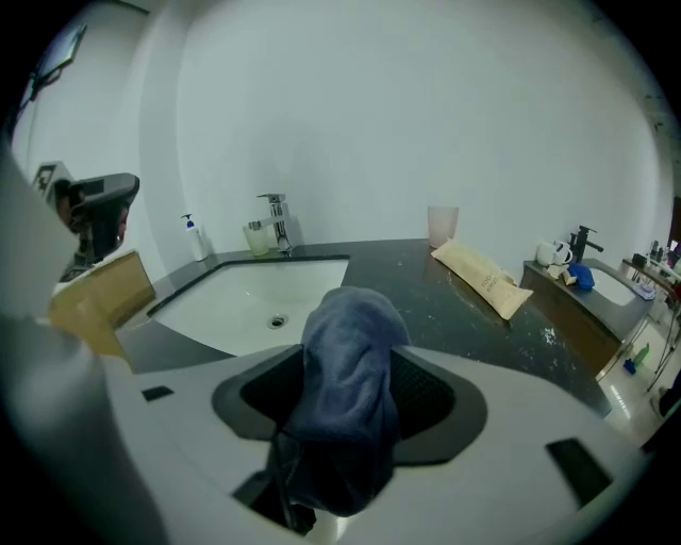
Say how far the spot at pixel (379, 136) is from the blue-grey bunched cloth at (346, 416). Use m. 0.565 metres.
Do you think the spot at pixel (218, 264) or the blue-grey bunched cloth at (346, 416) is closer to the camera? The blue-grey bunched cloth at (346, 416).
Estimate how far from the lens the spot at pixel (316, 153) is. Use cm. 42.6 centimetres.
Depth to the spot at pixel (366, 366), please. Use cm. 8.2 centimetres.
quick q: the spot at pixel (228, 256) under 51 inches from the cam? Yep.
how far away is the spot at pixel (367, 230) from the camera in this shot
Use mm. 499 millimetres.
